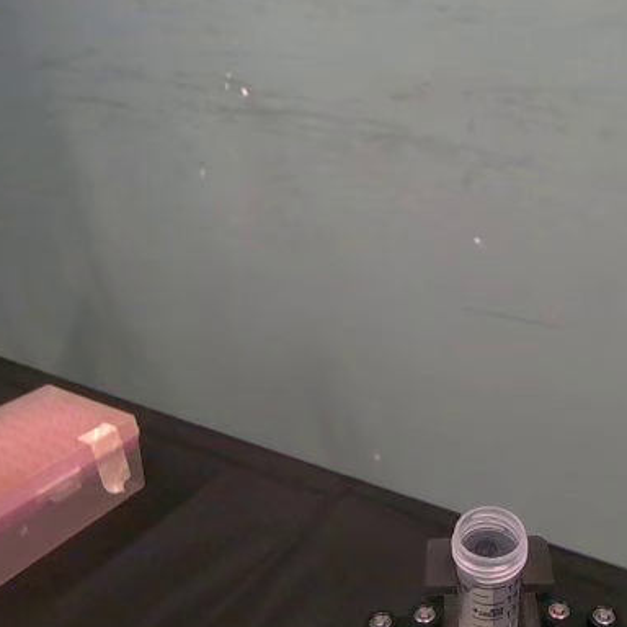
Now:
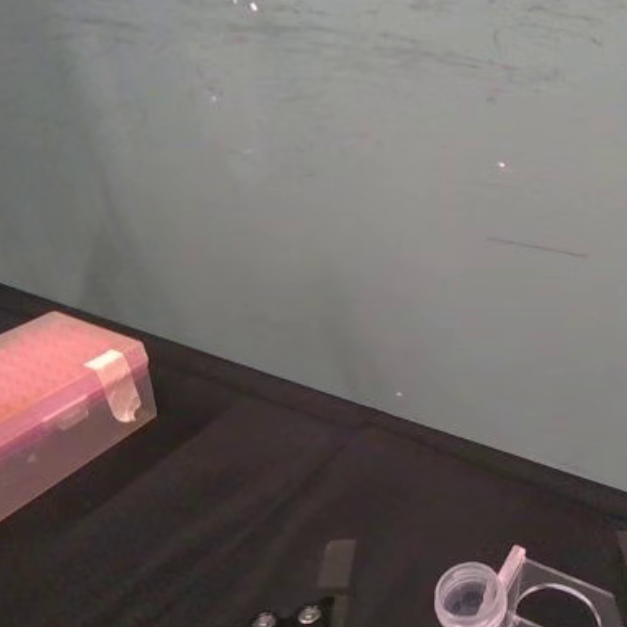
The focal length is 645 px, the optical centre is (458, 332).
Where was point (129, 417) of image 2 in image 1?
[118, 488]
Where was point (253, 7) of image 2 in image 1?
[244, 92]
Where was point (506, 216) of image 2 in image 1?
[482, 288]
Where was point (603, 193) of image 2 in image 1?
[572, 268]
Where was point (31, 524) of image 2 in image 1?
[20, 597]
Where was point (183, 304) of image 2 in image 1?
[165, 369]
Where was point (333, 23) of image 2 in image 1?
[320, 109]
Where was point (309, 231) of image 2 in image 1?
[292, 299]
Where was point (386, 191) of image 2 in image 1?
[367, 263]
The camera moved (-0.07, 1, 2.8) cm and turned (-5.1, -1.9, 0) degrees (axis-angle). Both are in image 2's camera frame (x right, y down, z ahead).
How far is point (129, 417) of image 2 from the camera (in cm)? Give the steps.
In image 1: (118, 488)
Lens distortion: small
Without the rotation = (118, 488) rotated by (5.1, 1.9, 0) degrees = (150, 426)
Parallax in x = 150 - 129 = 21 px
Pixels from centre = 150 - 458 = -308 px
Depth = (focal length · move right - pixels from centre · move ahead) / parallax = (645 · (-0.07) - (-308) · 2.8) / 21 = (-45.15 - (-862.4)) / 21 = 817.25 / 21 = 38.9 cm
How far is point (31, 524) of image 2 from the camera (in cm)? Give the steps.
In image 1: (20, 597)
Lens distortion: small
Without the rotation = (20, 597) rotated by (5.1, 1.9, 0) degrees = (63, 527)
Parallax in x = 63 - 31 = 32 px
Pixels from centre = 63 - 458 = -395 px
Depth = (focal length · move right - pixels from centre · move ahead) / parallax = (645 · (-0.07) - (-395) · 2.8) / 32 = (-45.15 - (-1106)) / 32 = 1060.85 / 32 = 33.2 cm
